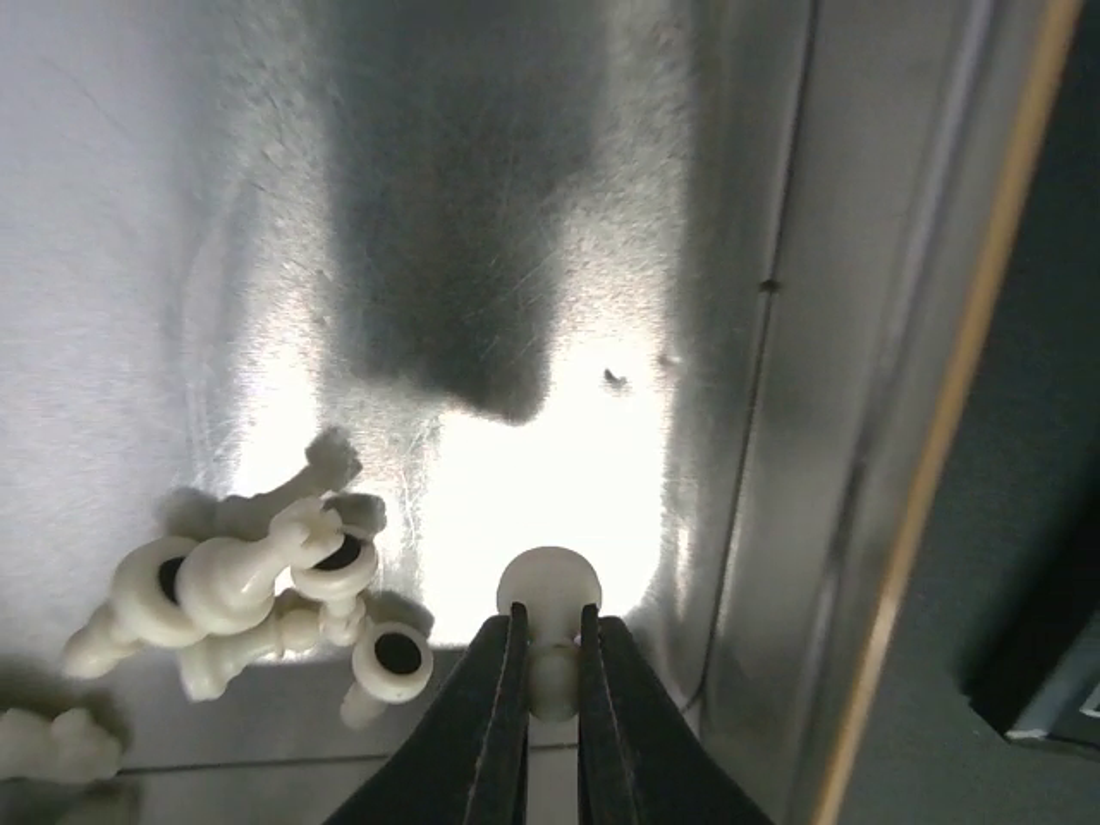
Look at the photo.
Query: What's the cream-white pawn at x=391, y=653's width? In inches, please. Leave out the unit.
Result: 0.6
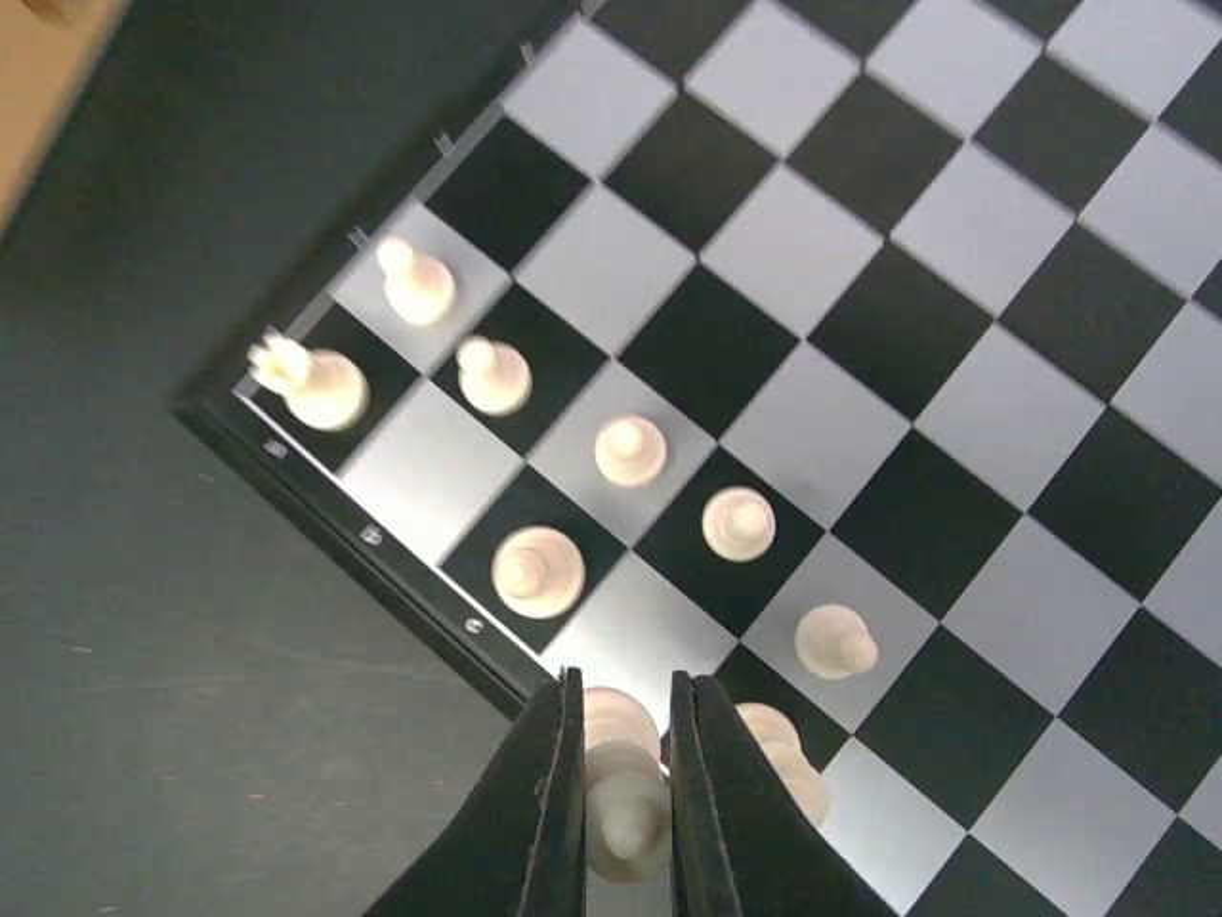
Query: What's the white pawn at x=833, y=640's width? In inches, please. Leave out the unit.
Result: 0.6
